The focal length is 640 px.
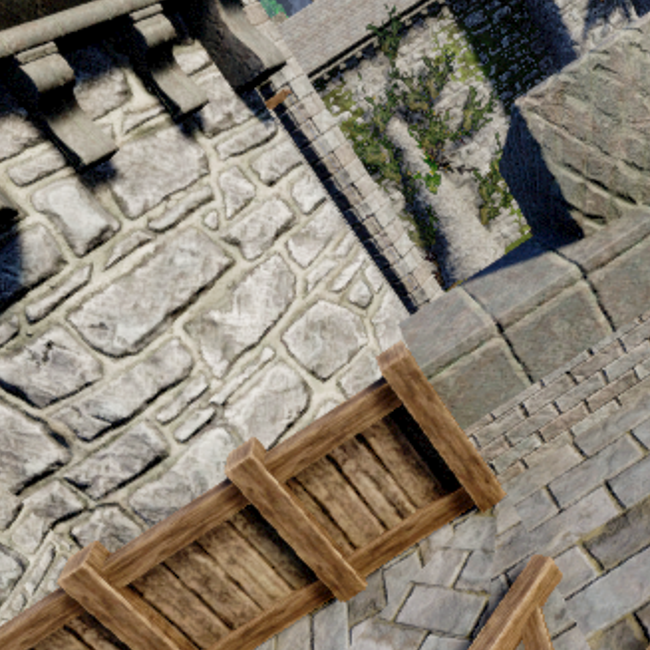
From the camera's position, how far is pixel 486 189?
3476 cm

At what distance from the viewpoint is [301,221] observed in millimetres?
6761

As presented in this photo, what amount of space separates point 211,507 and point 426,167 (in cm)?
3221

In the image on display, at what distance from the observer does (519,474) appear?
13.4 ft

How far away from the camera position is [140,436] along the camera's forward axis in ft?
18.4

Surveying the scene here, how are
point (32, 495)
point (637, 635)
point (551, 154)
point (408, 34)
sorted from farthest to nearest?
1. point (408, 34)
2. point (32, 495)
3. point (551, 154)
4. point (637, 635)

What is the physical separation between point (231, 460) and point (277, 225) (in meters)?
3.15

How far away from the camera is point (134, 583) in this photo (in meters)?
4.23

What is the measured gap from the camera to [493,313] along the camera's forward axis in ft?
12.6

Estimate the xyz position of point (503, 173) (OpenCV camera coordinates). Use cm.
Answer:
(143, -119, 486)

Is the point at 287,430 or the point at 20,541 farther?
the point at 287,430

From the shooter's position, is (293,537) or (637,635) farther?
(293,537)

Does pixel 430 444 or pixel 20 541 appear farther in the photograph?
pixel 20 541

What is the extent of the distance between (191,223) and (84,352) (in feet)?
4.75

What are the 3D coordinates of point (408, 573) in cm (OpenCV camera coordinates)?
(55, 158, 400)

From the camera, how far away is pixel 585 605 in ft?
9.71

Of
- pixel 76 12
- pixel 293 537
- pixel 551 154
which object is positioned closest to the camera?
pixel 551 154

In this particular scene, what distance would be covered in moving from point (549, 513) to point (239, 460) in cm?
188

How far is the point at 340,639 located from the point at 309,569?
50 cm

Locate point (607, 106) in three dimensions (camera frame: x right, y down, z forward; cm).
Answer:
(174, -134, 366)

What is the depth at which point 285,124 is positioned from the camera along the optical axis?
8.48 meters

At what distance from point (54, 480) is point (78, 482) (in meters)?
0.18

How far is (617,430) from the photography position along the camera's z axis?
3.81 metres
